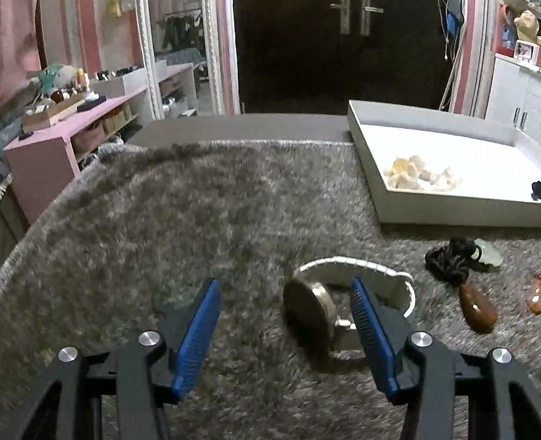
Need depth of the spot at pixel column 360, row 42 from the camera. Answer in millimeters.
1468 millimeters

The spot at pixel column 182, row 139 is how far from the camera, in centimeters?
39.6 centimeters

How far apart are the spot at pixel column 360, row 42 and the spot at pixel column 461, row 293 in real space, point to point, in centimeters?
177.5 centimeters

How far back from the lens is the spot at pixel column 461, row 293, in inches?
6.5 inches

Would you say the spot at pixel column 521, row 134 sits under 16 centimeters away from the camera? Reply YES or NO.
NO

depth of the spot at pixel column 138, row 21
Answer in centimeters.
116.6 centimeters

